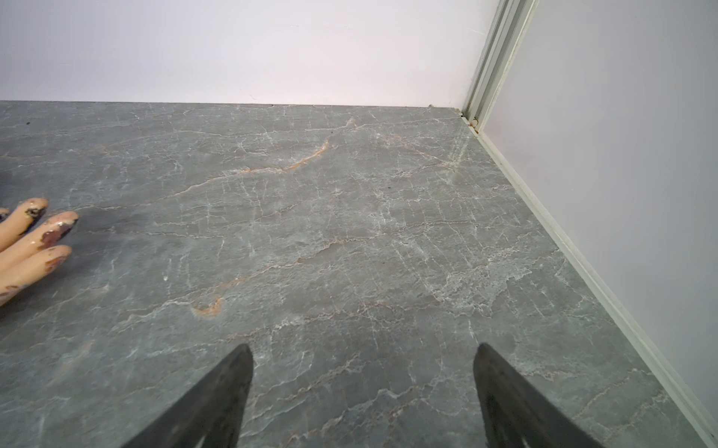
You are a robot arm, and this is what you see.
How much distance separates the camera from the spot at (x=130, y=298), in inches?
About 7.3 inches
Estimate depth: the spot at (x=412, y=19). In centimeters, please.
About 34.7 centimeters
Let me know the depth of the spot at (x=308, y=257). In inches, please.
About 8.6 inches
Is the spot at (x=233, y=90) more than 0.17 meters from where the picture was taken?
Yes
